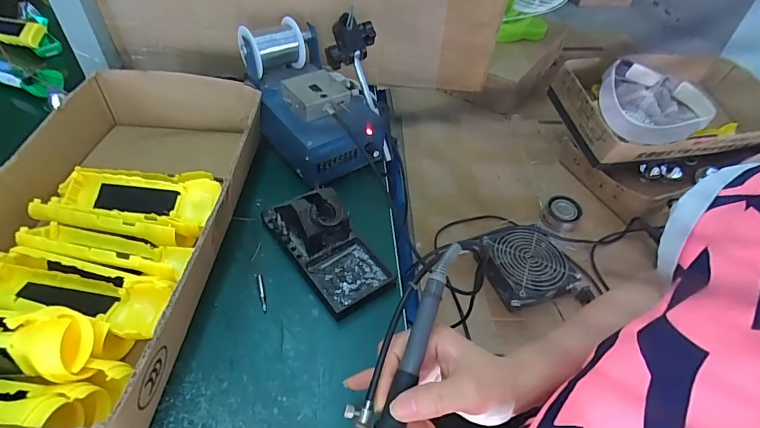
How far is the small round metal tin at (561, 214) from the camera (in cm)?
77.3
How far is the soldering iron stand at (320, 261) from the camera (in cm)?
43.9
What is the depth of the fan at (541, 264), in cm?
67.2
